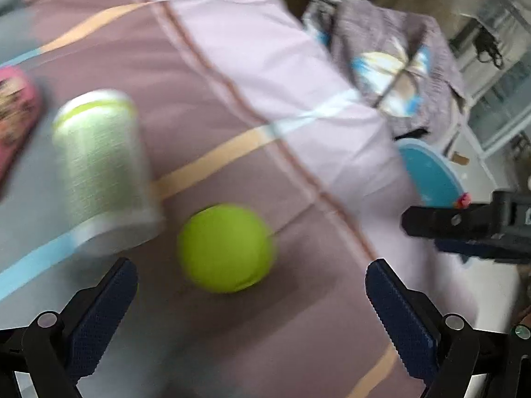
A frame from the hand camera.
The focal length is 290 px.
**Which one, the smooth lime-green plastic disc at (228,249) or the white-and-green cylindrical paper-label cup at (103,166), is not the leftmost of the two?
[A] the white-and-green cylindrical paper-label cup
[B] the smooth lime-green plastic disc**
B

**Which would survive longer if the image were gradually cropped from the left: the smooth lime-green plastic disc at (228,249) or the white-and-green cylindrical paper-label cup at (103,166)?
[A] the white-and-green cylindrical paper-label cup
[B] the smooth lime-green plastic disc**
B

